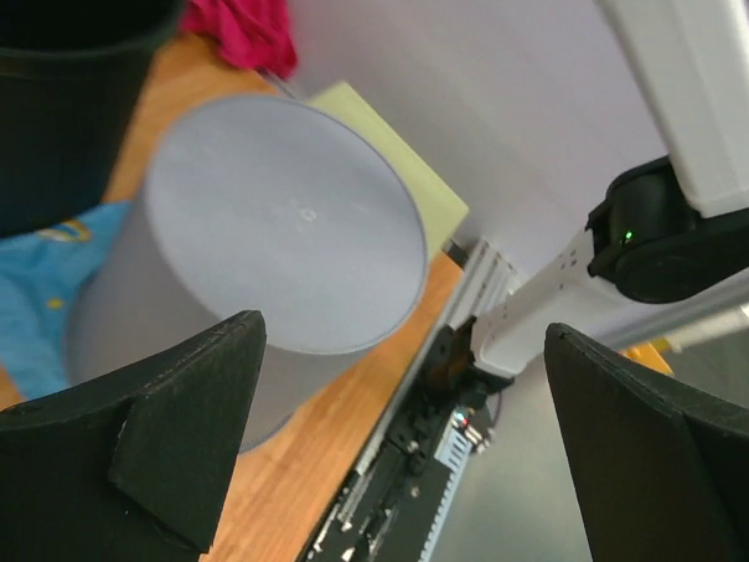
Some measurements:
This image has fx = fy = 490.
- How far in the gripper's pointing direction does the blue cloth at pixel column 44, row 277 lie beyond the fingertips in m?
- 0.191 m.
- How far left or right should I steer the arm to line up with the blue cloth at pixel column 44, row 277 in m?
- Left 0.339 m.
